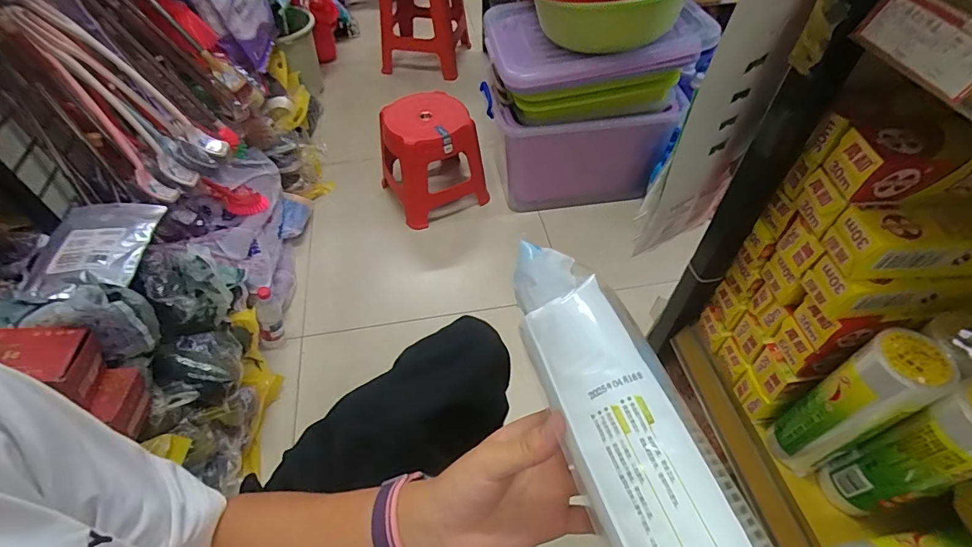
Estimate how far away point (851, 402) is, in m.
0.423
